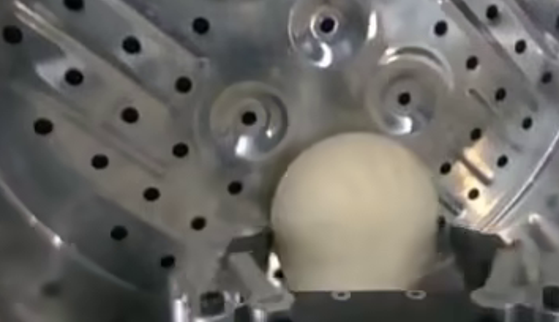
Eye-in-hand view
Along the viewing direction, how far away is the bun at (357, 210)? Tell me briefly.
223mm, roughly.

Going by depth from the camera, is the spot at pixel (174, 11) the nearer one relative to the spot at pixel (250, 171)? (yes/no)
yes

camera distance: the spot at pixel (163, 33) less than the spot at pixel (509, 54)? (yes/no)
yes

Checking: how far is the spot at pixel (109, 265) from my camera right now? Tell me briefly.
Somewhere near 232mm.

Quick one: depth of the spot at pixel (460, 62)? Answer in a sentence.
It's about 233mm away.

